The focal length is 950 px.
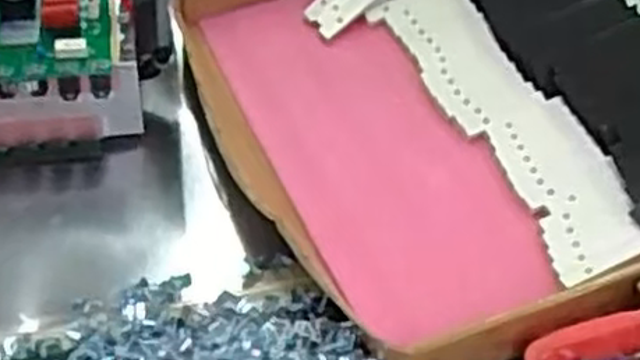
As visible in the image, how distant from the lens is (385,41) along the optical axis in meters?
0.903

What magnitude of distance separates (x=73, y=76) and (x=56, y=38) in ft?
0.126

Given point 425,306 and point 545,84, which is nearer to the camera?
point 425,306

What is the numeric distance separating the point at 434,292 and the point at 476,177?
10.9 centimetres

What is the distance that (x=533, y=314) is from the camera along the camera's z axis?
0.630 metres

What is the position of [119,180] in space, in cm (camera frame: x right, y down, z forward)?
(-17.4, 0.0, 82.9)

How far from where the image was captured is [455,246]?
73.6 cm

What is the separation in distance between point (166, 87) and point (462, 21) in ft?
0.936

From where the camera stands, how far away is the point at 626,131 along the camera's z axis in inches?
29.17

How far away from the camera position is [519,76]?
841mm

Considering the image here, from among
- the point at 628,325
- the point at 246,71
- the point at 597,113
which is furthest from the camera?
the point at 246,71

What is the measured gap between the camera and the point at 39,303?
2.358ft

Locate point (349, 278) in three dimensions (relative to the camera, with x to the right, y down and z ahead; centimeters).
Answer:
(2.3, 7.7, 75.4)

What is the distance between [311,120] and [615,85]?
0.860ft

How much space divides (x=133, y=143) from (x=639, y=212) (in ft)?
1.380

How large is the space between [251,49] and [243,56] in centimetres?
1.1

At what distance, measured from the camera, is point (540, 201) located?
2.442 ft

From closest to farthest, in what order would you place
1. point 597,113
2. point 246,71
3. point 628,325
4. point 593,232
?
point 628,325, point 593,232, point 597,113, point 246,71

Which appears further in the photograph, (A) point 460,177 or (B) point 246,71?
(B) point 246,71

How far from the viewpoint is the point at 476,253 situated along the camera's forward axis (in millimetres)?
727

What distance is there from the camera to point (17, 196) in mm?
805

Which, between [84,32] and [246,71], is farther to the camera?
[246,71]

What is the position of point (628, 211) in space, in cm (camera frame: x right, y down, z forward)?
(22.7, 2.3, 70.6)
